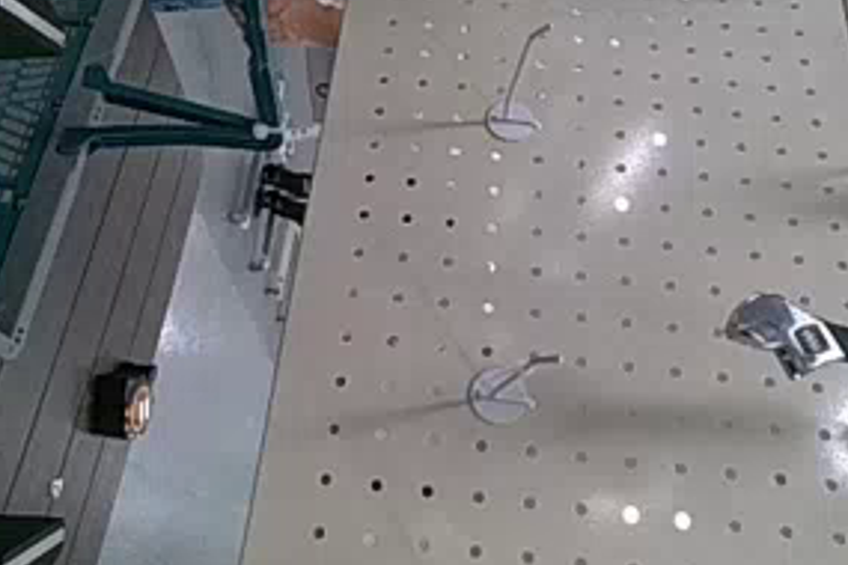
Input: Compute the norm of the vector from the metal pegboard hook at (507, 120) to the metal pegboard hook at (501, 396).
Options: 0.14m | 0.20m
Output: 0.20m
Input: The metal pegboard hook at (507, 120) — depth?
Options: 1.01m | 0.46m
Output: 0.46m
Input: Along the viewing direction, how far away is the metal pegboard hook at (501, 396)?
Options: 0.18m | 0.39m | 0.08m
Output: 0.39m
